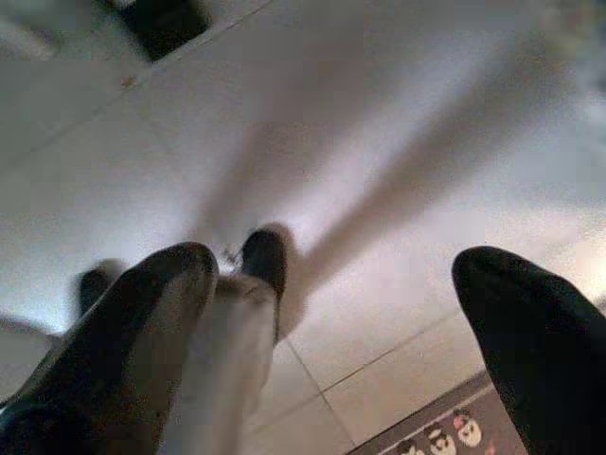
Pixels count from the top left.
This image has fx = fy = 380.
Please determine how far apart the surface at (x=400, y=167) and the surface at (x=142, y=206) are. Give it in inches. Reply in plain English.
Taking depth into account, the surface at (x=400, y=167) and the surface at (x=142, y=206) are 15.7 in apart.
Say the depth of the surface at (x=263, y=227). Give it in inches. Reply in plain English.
The z-distance from the camera to the surface at (x=263, y=227) is 23.4 in.
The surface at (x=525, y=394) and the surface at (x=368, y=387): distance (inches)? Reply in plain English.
A straight line from the surface at (x=525, y=394) to the surface at (x=368, y=387) would be 24.2 in long.
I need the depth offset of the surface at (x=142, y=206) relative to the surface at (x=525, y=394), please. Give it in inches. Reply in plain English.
Depth-wise, the surface at (x=142, y=206) exceeds the surface at (x=525, y=394) by 20.3 in.
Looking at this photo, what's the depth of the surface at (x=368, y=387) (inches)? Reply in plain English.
The surface at (x=368, y=387) is at a depth of 25.1 in.
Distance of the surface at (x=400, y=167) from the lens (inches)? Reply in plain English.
The surface at (x=400, y=167) appears at a camera distance of 23.0 in.
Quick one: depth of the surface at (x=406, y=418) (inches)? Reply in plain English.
Measured from the camera, the surface at (x=406, y=418) is 25.6 in away.
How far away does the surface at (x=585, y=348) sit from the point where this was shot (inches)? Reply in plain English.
Looking through the camera, the surface at (x=585, y=348) is about 2.4 in away.
